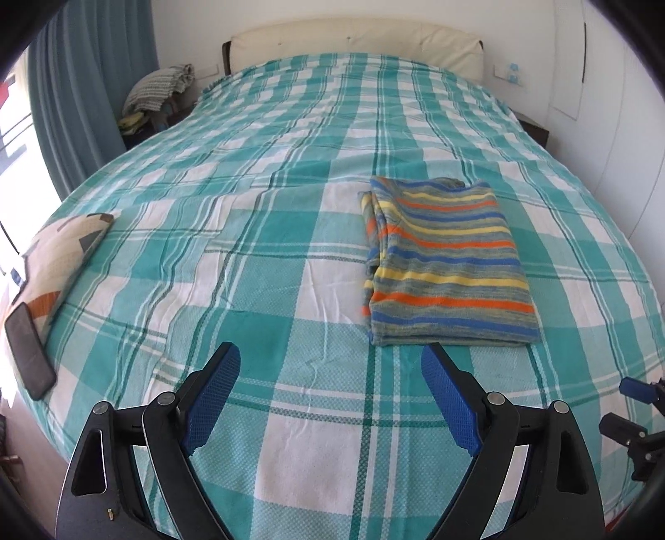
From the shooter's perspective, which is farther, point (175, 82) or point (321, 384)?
point (175, 82)

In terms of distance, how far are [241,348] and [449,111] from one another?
3.526 ft

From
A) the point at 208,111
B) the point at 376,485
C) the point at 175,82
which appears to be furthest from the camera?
the point at 175,82

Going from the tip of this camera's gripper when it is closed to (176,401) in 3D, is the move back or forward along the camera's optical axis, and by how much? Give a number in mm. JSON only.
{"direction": "back", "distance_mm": 64}

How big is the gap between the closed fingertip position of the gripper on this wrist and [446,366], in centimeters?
6.2

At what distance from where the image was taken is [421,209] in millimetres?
331

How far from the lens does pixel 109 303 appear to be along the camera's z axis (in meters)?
0.266

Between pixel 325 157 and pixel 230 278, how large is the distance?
313 mm

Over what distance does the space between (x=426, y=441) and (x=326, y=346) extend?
0.122 metres

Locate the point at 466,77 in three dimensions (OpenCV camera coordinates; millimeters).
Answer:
(830, -1186, 1026)

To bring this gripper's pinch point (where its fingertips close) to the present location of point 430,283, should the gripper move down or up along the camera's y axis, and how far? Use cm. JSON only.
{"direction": "up", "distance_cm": 2.6}

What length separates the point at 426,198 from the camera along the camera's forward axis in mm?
355

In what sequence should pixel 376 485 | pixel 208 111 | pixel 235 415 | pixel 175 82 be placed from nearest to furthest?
pixel 376 485 < pixel 235 415 < pixel 208 111 < pixel 175 82

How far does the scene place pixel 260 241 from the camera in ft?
1.042

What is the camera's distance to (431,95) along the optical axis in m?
0.902

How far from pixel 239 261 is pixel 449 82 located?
1442mm

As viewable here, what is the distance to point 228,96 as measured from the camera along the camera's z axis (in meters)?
1.172

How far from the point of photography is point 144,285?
0.924 ft

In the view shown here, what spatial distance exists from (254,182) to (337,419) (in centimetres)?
38.6

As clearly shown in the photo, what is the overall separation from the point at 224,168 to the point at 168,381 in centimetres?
44.2

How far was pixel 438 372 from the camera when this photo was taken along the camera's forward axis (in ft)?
0.309

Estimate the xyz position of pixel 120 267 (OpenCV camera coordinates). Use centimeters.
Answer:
(-33.1, -1.2, 31.0)

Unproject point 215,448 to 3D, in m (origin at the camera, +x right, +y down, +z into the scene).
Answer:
(-0.095, 0.145, 0.163)

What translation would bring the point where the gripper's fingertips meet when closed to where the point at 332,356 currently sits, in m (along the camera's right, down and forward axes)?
(0.003, 0.037, 0.088)

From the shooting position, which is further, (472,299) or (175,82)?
(175,82)

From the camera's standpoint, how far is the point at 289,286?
0.270 m
